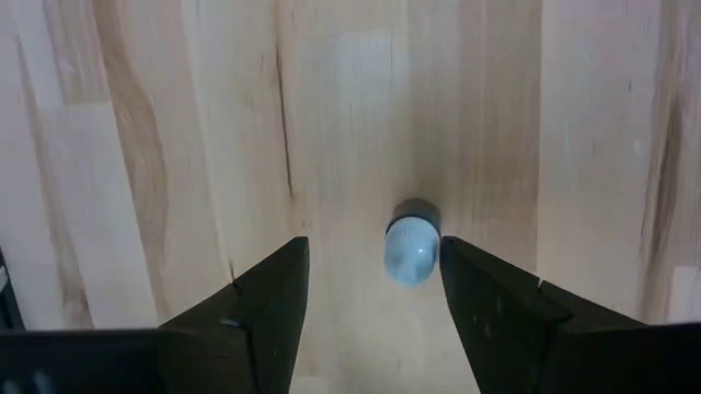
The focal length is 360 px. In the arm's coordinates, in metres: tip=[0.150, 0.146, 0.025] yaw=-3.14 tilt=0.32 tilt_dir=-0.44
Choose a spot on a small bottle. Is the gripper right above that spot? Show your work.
Small bottle: at (413, 251)
Where the gripper would land: (383, 257)
Gap right in the image ≈ 0.008 m
Gap up in the image ≈ 0.003 m
Image right, in the arm's axes = (cos(yaw), sin(yaw)) = (cos(-3.14), sin(-3.14)) = (-1.000, -0.002)
Image up, in the arm's axes = (-sin(yaw), cos(yaw)) = (0.002, -1.000)
Move = gap right × image right + gap up × image up = 0.008 × (-1.000, -0.002) + 0.003 × (0.002, -1.000) = (-0.008, -0.003) m
Goal = tip + move = (0.150, 0.146) + (-0.008, -0.003) = (0.142, 0.143) m
Distance to move = √((-0.008)² + (-0.003)²) = 0.009 m
Lined up (within 0.02 m)? 0.009 < 0.02, so yes
